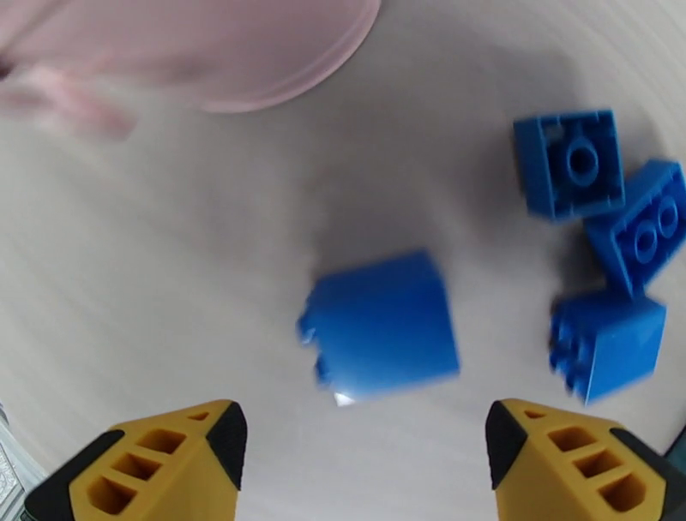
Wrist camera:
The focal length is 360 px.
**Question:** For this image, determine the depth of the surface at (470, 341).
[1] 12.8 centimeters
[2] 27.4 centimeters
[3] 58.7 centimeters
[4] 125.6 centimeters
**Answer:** 1

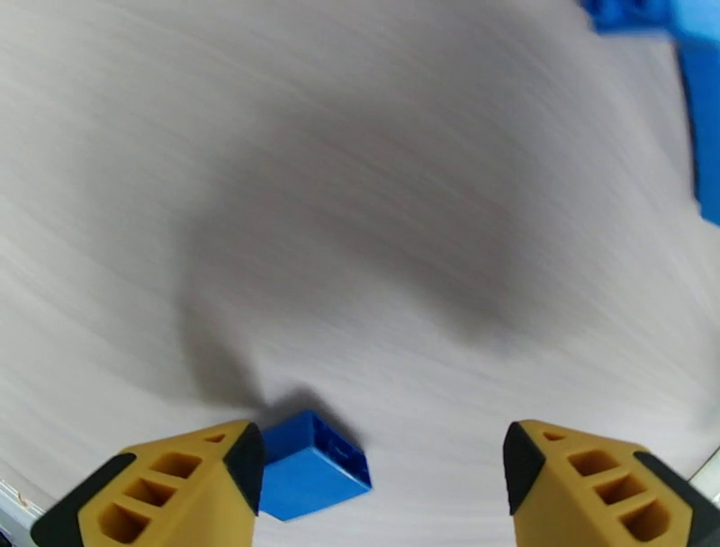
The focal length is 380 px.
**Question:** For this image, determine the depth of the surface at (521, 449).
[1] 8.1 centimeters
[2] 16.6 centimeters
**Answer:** 1

